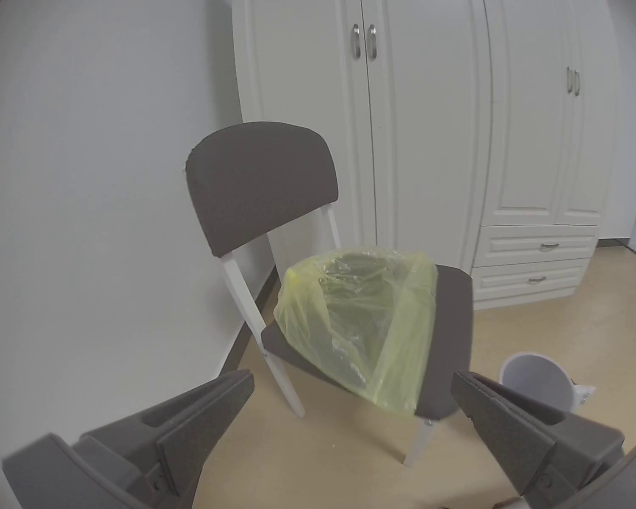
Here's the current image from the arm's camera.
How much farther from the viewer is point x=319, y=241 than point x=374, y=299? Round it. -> about 41 cm
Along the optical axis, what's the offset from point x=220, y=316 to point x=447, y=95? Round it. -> about -31 cm
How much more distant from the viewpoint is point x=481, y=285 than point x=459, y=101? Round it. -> about 28 cm
